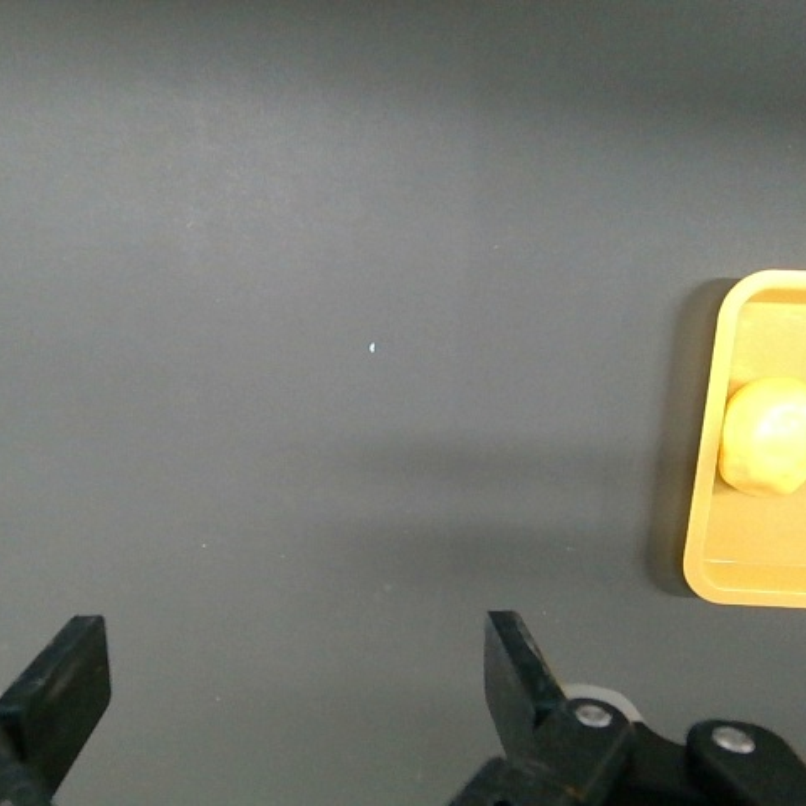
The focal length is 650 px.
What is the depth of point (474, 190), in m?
0.50
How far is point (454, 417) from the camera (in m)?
0.53
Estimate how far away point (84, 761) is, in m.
0.60
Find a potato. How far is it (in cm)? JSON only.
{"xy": [769, 437], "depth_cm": 47.3}
